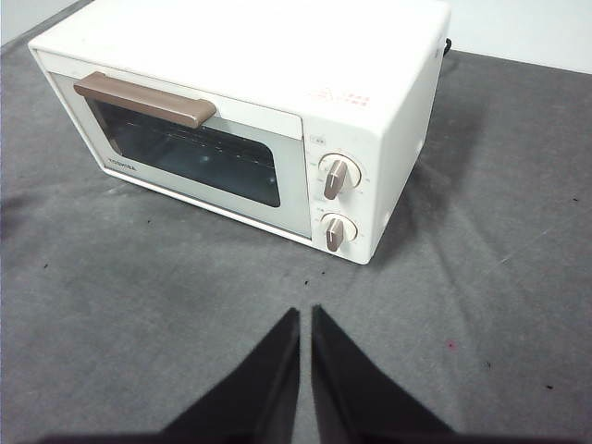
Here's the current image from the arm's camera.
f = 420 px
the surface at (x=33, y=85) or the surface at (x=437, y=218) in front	surface at (x=437, y=218)
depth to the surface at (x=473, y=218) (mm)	493
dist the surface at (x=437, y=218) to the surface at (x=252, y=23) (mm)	296
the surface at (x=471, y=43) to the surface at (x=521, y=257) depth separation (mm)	243
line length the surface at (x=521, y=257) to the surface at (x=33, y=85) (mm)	804
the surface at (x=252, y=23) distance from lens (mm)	395
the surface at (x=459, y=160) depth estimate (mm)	554
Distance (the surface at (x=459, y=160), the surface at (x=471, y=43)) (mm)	271
